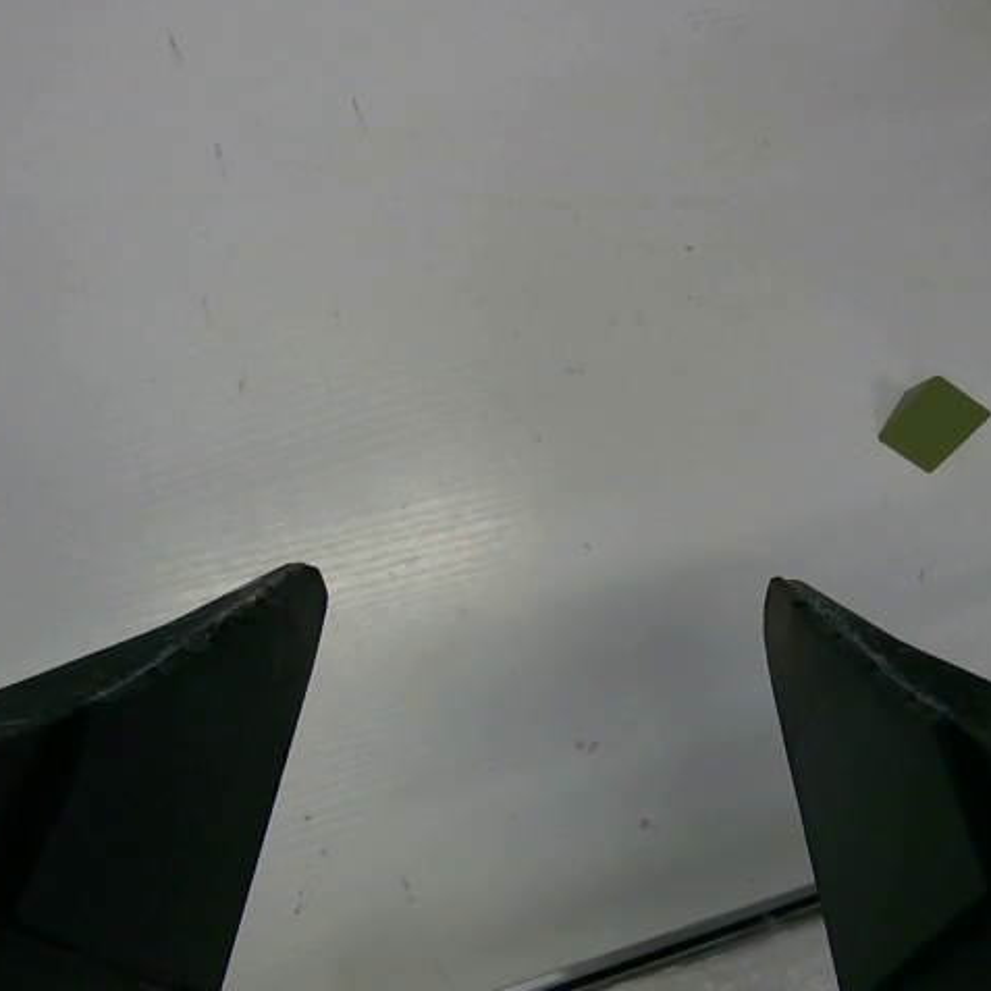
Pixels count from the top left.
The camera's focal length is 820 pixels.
Input: Where does the small olive green block sit, left or right, with respect to the gripper?
Output: right
Input: In gripper-forward terms, how far away is the small olive green block from the tips in inches?
Output: 6.7
